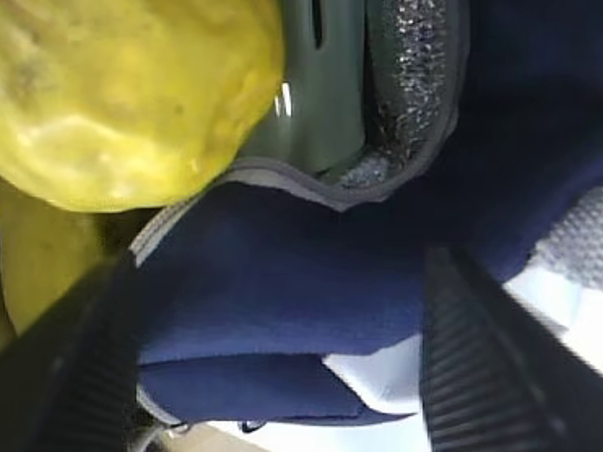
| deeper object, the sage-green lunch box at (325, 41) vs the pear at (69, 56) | the sage-green lunch box |
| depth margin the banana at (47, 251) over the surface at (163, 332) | 0.052 m |
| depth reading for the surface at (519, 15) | 0.174 m |
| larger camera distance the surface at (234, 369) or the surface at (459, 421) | the surface at (234, 369) |
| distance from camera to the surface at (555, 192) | 0.153 m |
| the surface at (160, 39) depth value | 0.134 m |
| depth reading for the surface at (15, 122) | 0.136 m |
